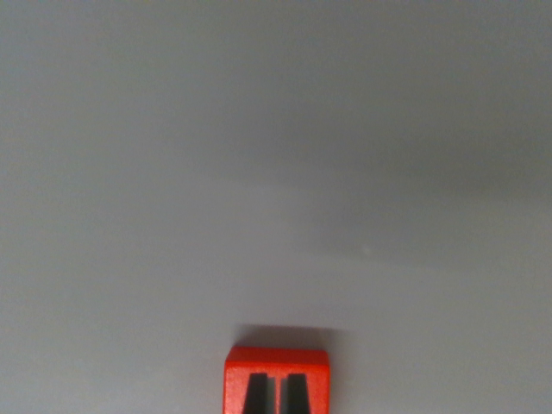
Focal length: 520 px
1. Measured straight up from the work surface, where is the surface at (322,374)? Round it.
2 cm
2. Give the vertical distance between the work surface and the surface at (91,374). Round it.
0 cm
